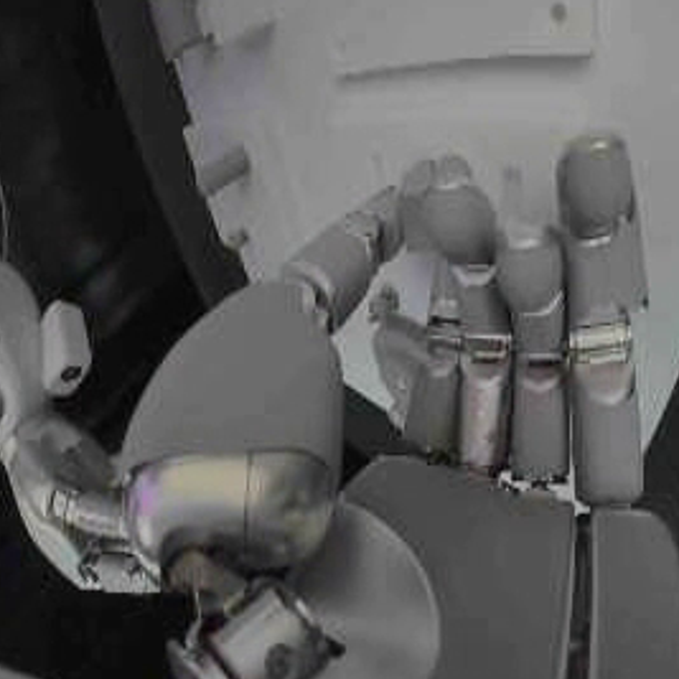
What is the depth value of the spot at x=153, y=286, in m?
1.217 metres or so.
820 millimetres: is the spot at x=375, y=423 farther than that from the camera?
No
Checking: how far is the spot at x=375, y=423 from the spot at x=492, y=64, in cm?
29.9 centimetres
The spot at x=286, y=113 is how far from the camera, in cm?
About 18.0 centimetres from the camera.
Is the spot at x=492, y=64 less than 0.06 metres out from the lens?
No
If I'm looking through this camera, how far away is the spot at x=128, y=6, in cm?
It's roughly 28.9 centimetres from the lens.
